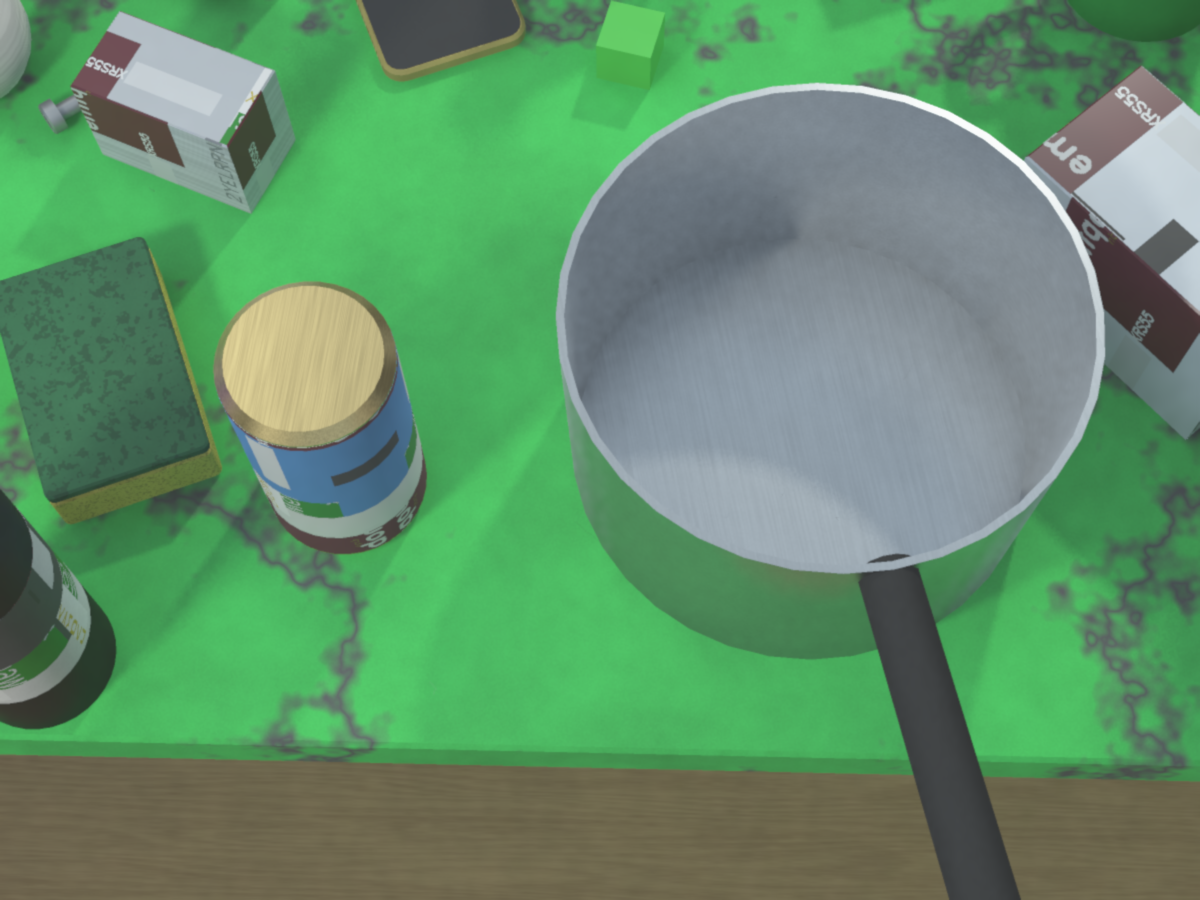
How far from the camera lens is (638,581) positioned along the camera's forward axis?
738 millimetres

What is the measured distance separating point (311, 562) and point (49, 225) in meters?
0.20

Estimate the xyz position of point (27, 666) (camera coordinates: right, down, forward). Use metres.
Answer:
(-0.208, 0.079, 0.667)

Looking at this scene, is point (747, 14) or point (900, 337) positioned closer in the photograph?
point (900, 337)

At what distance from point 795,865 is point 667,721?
688mm

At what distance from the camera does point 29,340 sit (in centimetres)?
76.1

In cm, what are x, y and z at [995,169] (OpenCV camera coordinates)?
(15.2, -10.8, 70.5)

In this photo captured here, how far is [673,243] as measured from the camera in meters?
0.78

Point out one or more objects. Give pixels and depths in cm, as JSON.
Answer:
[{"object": "box", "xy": [185, 111], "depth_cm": 77.5}, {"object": "sponge", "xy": [104, 381], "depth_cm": 75.4}]

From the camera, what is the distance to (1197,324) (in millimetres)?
710

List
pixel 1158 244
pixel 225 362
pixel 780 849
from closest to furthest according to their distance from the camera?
pixel 225 362
pixel 1158 244
pixel 780 849

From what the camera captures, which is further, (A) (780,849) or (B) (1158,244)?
(A) (780,849)

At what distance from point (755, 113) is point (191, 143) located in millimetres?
243

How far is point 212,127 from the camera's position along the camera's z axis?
0.77 meters

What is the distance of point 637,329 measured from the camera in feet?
2.60

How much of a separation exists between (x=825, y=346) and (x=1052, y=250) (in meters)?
0.12

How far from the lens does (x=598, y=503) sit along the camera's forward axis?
0.71 metres

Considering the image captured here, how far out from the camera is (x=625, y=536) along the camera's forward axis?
27.57 inches
